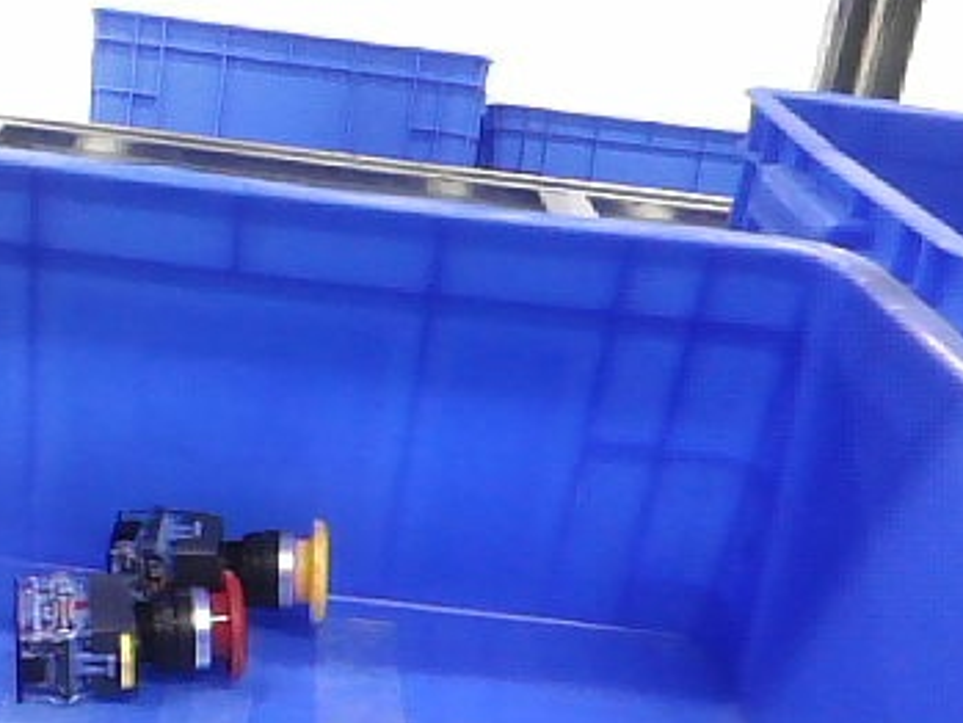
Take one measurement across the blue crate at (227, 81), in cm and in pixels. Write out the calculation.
Actual size ≈ 42.7 cm
Opposite edges: (91, 64), (480, 111)
Size in the image = √((480 − 91)² + (111 − 64)²) = 392 px
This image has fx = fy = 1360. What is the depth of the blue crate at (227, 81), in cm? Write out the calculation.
Distance from the camera = focal length × actual size / size in the image = 1360 × 42.7 / 392 = 148.1 cm
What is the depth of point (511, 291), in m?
0.47
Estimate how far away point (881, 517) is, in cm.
40.4
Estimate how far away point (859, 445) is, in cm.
42.4
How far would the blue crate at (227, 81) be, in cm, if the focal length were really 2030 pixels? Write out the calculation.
Distance from the camera = focal length × actual size / size in the image = 2030 × 42.7 / 392 = 221.1 cm
